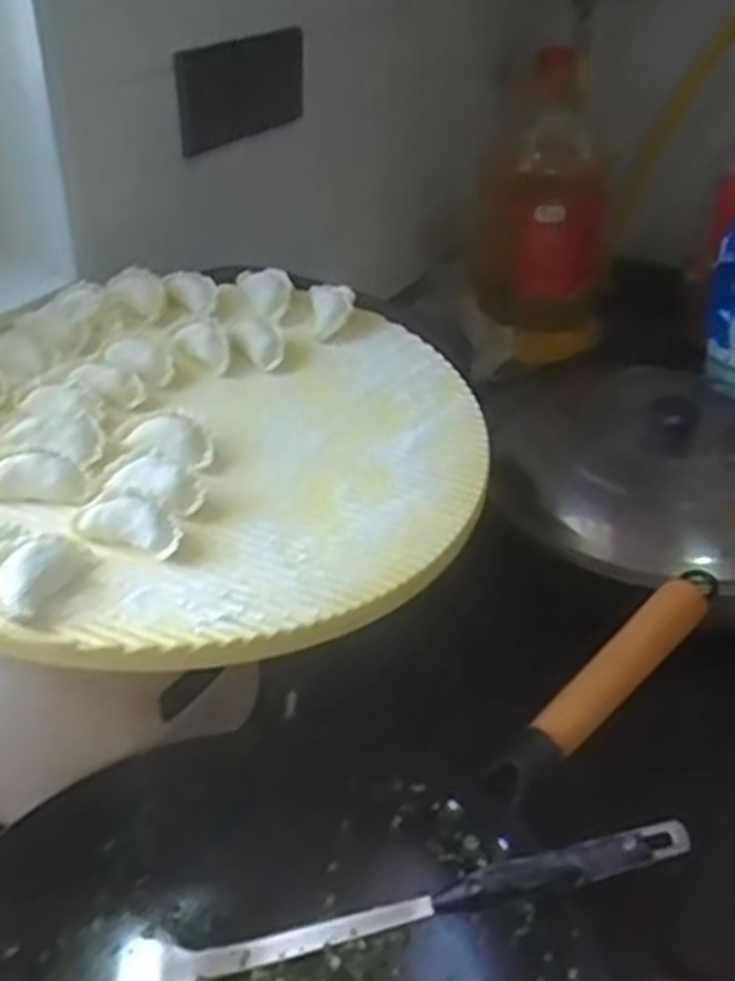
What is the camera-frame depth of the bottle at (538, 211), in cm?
116.4
